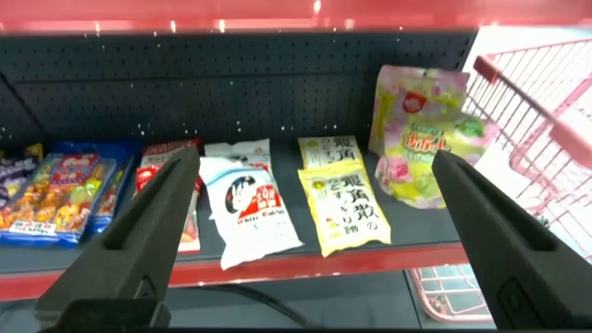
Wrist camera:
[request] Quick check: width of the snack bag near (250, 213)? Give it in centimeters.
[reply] 11.7 centimeters
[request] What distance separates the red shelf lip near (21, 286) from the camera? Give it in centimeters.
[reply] 49.2 centimeters
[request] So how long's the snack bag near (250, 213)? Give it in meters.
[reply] 0.177 meters
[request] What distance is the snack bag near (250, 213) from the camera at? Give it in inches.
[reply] 19.9 inches
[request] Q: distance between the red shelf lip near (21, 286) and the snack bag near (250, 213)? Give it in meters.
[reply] 0.381 meters
